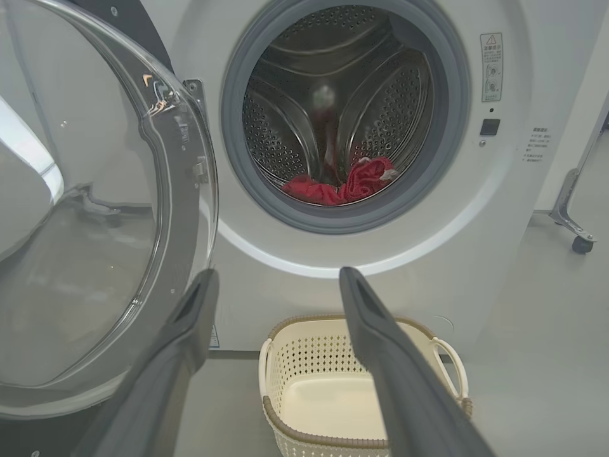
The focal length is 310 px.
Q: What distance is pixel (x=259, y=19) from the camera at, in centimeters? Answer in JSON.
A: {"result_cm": 36.6}
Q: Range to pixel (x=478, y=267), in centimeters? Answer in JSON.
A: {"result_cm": 52.1}
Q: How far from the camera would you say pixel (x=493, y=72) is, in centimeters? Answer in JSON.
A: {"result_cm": 39.9}
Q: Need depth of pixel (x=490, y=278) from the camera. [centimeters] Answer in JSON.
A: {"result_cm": 53.4}
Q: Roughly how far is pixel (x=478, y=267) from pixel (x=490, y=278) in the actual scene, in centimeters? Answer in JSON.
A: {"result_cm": 3.6}
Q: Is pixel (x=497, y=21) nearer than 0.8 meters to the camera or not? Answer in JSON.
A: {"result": true}
